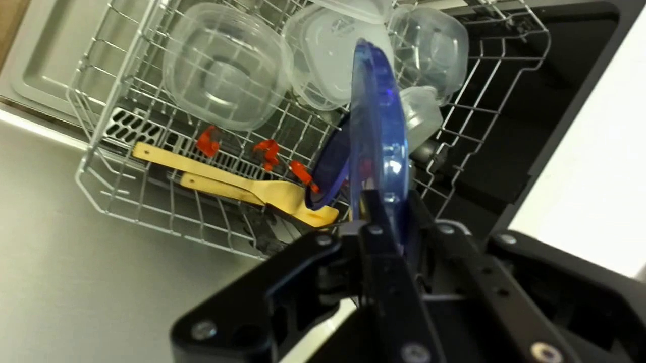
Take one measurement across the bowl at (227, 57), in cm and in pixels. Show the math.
Real span ≈ 16.8 cm
Edges: (168, 42), (284, 92)
Span in pixels = √((284 - 168)² + (92 - 42)²) = 126 px
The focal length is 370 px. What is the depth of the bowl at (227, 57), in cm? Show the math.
Depth = focal length × real span / span in pixels = 370 × 16.8 / 126 = 49.3 cm
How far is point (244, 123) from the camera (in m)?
0.557
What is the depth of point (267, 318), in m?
0.090
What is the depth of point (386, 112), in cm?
17.1
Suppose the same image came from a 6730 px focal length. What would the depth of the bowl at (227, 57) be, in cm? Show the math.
Depth = focal length × real span / span in pixels = 6730 × 16.8 / 126 = 897.3 cm
